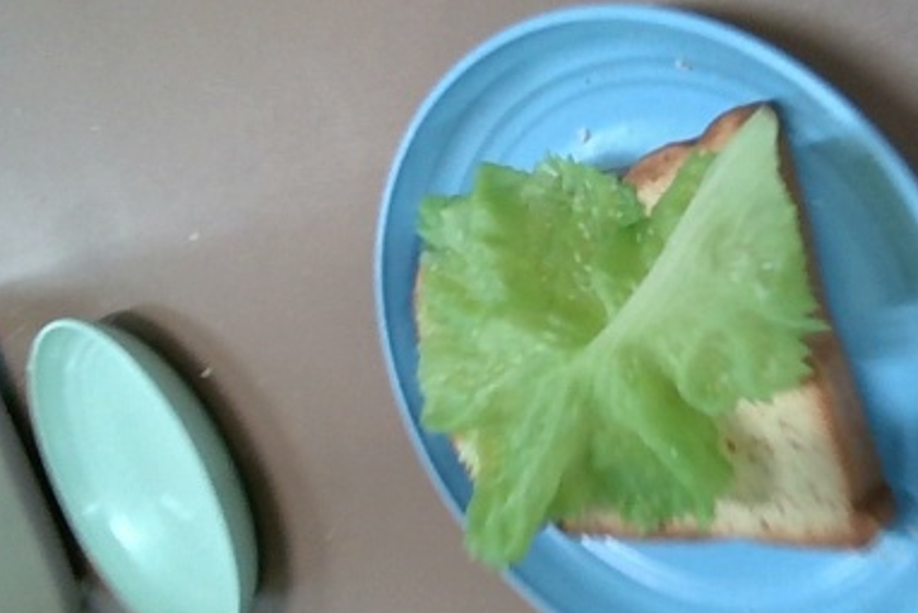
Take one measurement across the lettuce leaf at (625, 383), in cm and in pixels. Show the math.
True span ≈ 10.1 cm
Edge pixels: (576, 161), (656, 522)
Apparent span = √((656 - 576)² + (522 - 161)²) = 370 px
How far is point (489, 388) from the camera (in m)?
0.266
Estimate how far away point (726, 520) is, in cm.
25.6
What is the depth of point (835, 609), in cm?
25.0
